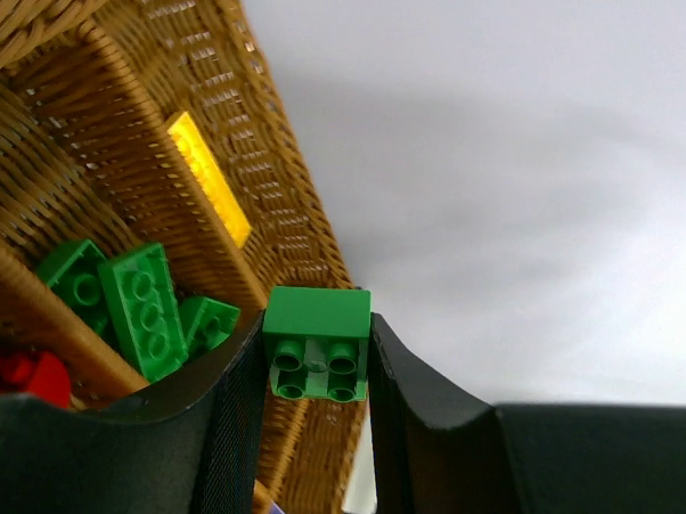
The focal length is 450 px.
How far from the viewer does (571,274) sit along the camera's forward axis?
48.1cm

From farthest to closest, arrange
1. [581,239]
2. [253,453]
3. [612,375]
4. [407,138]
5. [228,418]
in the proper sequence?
1. [612,375]
2. [581,239]
3. [407,138]
4. [253,453]
5. [228,418]

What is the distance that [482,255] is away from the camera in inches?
19.45

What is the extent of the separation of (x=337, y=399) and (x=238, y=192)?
22.8 centimetres

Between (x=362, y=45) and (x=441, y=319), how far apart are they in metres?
0.367

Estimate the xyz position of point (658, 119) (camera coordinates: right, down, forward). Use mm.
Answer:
(242, -106, 345)

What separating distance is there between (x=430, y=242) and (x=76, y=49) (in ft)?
1.278

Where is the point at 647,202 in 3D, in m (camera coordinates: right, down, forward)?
(0.271, -0.049, 0.398)

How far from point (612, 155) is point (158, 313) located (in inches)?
14.59

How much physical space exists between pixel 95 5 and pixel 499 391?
691 millimetres

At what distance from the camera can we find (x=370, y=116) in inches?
15.79

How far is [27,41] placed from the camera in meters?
0.141

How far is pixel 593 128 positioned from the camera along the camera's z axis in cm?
36.2

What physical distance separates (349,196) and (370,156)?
0.187 feet

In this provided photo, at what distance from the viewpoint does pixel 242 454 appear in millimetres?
100

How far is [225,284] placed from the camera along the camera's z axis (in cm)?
26.0

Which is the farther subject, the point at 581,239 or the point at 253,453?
the point at 581,239

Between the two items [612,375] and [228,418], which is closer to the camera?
[228,418]

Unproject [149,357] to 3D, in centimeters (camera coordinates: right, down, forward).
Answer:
(-9.0, 4.7, 20.4)

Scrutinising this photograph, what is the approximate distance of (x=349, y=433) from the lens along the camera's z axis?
1.362ft

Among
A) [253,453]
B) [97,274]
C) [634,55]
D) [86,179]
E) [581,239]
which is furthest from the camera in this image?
[581,239]

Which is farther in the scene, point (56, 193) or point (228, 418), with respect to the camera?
point (56, 193)

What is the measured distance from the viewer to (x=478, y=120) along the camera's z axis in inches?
14.97
